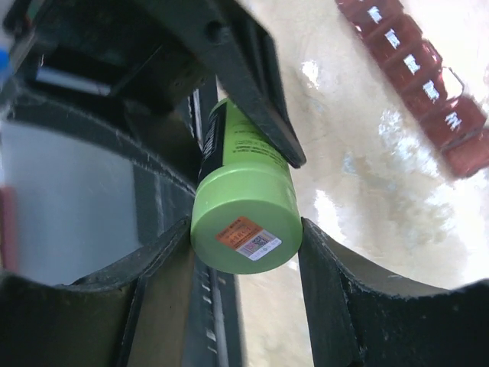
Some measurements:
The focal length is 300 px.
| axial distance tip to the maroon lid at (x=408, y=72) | 15.1cm |
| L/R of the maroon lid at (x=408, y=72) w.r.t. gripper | right |
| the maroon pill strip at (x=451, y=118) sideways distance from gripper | 15.7cm right |
